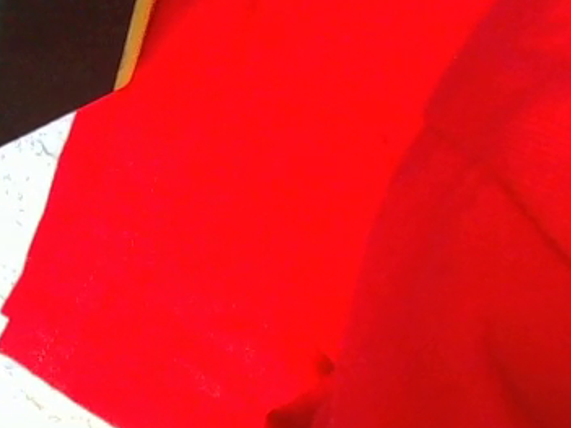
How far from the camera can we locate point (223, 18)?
0.536ft

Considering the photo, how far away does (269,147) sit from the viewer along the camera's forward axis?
0.170 meters

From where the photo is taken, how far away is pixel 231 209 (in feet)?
0.579

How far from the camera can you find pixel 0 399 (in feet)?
0.706

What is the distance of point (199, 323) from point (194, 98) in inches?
2.52

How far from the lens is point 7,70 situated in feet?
0.403

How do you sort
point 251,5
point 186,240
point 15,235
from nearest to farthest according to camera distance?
point 251,5
point 186,240
point 15,235

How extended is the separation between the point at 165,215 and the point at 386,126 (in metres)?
0.067

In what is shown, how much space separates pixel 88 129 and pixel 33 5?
0.064 m

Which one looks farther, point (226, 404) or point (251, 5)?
point (226, 404)

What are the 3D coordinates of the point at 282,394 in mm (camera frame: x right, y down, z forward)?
(-1, 53, 184)

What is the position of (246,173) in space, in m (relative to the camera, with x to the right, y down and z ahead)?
(-0.010, -0.011, 0.173)

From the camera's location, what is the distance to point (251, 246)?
0.178 meters

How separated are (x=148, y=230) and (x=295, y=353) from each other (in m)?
0.054

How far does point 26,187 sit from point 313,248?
90mm

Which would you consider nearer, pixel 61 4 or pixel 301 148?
pixel 61 4

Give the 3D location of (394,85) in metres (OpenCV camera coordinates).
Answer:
(0.027, -0.031, 0.155)

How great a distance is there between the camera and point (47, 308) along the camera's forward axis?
19.9 centimetres

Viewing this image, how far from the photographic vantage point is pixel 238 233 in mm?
178

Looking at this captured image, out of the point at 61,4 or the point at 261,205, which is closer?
the point at 61,4

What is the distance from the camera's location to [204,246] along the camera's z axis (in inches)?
7.12

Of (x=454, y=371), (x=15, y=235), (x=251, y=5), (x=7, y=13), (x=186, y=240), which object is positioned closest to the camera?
(x=454, y=371)
